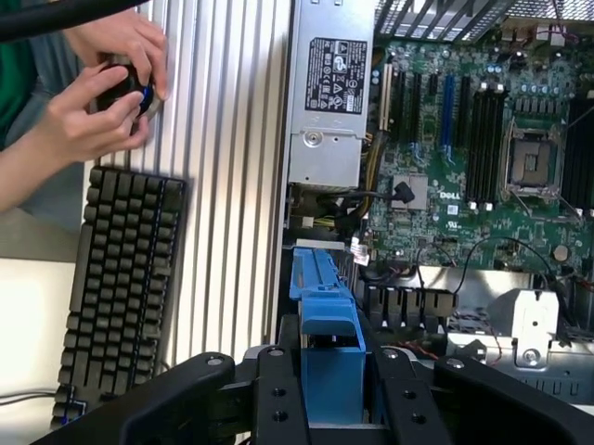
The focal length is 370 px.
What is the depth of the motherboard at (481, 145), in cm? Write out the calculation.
Actual span ≈ 25.6 cm
Edges: (479, 240), (484, 42)
Span in the image = √((484 - 479)² + (240 - 42)²) = 198 px
Distance = focal length · actual span / span in the image = 370 · 25.6 / 198 = 47.8 cm
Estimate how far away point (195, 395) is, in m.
0.091
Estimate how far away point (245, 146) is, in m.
0.495
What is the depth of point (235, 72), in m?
0.492
